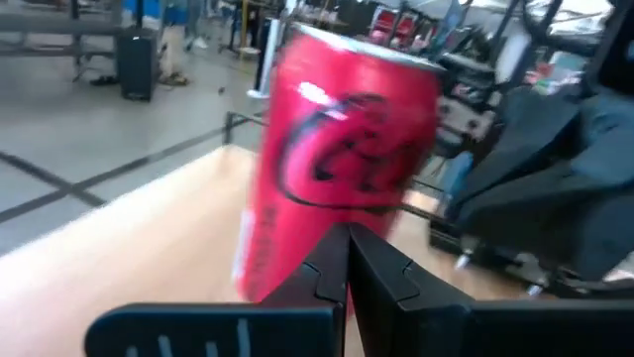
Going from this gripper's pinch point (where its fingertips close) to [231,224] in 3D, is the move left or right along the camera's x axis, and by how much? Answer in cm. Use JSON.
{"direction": "left", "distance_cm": 6.6}

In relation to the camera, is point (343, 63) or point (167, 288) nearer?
point (343, 63)

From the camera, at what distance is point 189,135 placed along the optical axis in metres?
2.625

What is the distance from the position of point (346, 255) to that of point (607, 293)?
1.887ft

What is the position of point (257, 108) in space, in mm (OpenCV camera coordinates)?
(-712, -837, 3678)

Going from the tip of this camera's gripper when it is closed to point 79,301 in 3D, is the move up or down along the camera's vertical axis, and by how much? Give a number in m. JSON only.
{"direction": "down", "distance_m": 0.032}

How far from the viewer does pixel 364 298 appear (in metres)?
0.081

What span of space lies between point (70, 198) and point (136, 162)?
51.6 cm

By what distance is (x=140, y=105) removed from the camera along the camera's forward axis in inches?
113.18

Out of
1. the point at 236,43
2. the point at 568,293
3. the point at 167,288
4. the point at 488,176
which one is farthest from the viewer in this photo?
the point at 236,43

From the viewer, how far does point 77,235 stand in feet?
0.543

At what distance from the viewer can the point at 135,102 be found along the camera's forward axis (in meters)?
2.907

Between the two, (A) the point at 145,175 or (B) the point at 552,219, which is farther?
(A) the point at 145,175

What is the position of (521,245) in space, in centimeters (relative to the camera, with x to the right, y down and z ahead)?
(8.0, 2.5, 12.6)

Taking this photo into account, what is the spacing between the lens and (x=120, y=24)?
3.162m

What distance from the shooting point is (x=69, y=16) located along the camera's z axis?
9.826 feet

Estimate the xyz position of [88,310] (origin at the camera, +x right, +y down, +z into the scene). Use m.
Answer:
(-0.097, 0.054, 0.134)

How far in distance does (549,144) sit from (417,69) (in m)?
0.067

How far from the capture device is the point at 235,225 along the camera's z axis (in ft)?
0.674

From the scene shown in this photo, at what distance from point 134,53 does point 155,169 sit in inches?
58.69

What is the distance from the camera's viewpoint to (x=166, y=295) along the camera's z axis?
0.149m

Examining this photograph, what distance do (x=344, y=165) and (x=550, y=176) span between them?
76 millimetres

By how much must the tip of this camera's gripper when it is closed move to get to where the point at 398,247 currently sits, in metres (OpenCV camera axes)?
(0.112, 0.081, 0.381)

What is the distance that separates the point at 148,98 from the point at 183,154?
1142mm

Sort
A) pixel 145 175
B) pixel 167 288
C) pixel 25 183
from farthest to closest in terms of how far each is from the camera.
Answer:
1. pixel 145 175
2. pixel 25 183
3. pixel 167 288

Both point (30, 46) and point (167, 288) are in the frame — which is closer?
point (167, 288)

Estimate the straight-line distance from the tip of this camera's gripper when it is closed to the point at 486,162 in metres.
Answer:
0.060
